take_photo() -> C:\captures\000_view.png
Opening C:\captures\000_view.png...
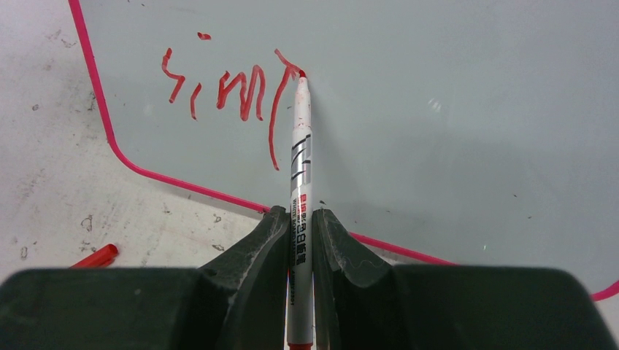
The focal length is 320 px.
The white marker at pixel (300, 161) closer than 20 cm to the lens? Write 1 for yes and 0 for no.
1
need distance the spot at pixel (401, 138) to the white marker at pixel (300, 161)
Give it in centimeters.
6.0 cm.
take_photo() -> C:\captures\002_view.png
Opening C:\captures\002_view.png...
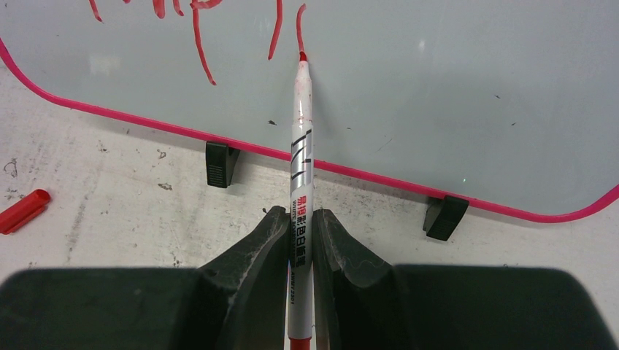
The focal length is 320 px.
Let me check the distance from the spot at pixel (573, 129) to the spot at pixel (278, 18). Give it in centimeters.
14.1 cm.
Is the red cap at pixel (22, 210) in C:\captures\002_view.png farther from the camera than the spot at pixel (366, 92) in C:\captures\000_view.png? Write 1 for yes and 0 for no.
1
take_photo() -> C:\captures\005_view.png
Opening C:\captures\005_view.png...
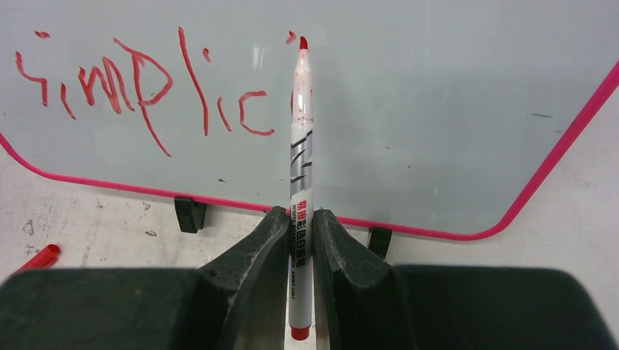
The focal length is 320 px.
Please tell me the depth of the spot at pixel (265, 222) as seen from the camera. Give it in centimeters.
11.8 cm.
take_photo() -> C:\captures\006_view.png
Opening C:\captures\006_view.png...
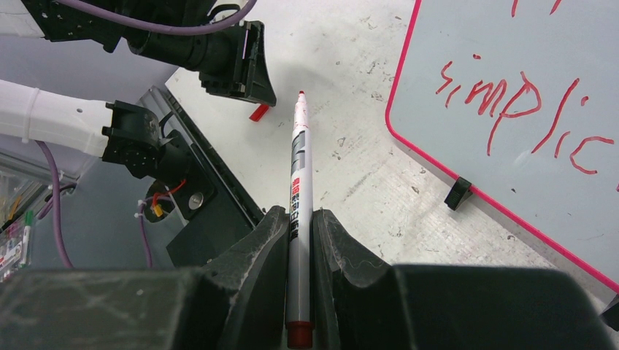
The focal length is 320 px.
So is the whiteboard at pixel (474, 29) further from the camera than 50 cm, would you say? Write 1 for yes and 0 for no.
0
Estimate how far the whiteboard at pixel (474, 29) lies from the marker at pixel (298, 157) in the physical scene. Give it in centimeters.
21.7 cm.
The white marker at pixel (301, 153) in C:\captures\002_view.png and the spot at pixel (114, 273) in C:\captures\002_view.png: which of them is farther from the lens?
The white marker at pixel (301, 153) in C:\captures\002_view.png.
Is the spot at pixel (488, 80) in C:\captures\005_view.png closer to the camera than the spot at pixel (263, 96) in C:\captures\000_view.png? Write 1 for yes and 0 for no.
1
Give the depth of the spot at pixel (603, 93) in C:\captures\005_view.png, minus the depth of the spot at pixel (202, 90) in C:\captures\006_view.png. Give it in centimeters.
-50.4 cm.
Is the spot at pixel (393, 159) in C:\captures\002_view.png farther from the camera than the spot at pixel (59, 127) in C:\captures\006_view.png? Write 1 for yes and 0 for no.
0
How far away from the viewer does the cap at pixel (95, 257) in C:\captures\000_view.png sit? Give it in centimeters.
25.1 cm.
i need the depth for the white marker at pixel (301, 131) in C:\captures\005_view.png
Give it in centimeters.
12.6 cm.
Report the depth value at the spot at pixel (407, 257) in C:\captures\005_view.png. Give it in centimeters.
23.2 cm.
